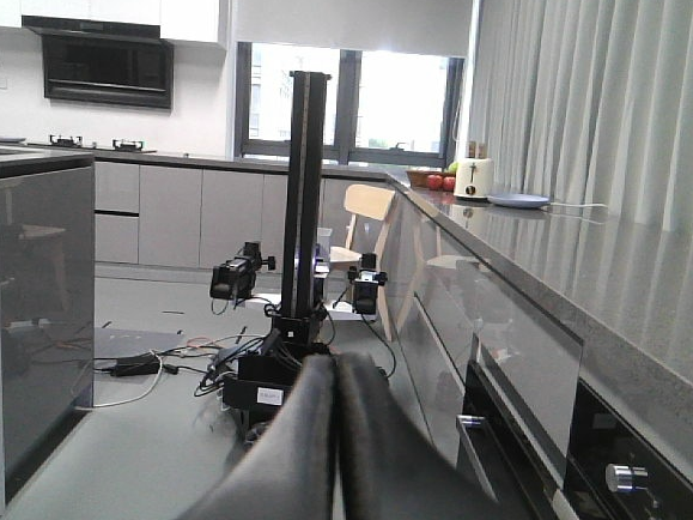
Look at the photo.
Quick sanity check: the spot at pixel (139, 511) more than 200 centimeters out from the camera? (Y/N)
N
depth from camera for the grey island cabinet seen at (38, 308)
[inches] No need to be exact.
roughly 67 inches
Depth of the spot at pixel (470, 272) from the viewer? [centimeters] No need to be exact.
roughly 143 centimeters
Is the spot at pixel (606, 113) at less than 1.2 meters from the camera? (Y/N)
N
